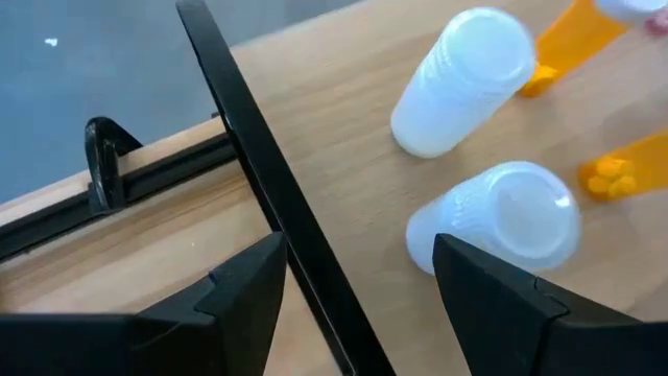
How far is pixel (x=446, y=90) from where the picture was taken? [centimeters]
Close to 11.4 cm.
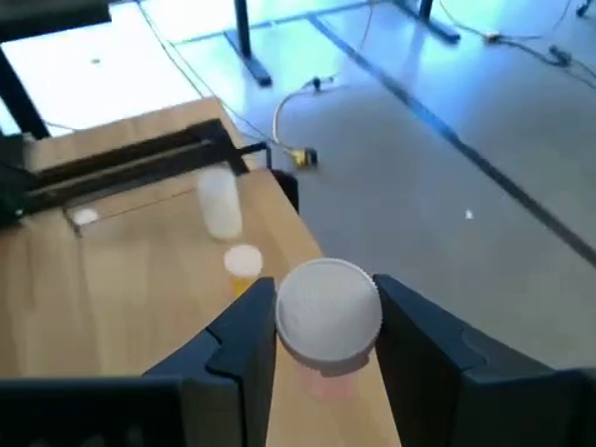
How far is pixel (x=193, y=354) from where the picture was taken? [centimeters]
Close to 6.4 cm.
